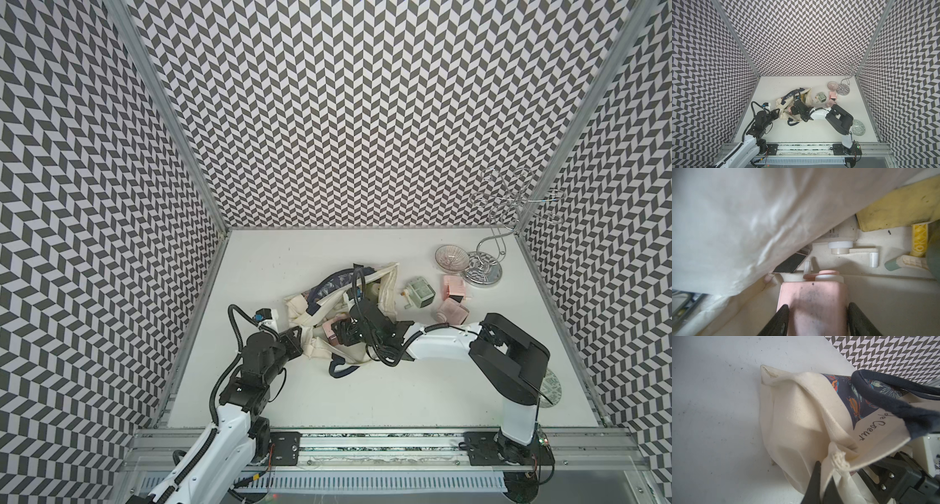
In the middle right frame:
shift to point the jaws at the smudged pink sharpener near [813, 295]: right 0.5 cm / up 1.5 cm
